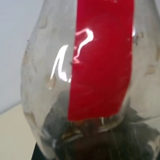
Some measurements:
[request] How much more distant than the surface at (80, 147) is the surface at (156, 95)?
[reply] 13.1 cm
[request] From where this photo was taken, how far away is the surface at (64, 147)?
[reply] 5.7 cm
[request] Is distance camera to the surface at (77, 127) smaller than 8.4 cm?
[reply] Yes
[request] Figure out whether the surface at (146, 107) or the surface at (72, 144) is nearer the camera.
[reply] The surface at (72, 144)
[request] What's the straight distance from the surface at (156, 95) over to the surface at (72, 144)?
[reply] 17.0 cm
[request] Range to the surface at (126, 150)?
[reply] 5.5 cm
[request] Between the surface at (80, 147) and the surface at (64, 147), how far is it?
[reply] 0.8 cm
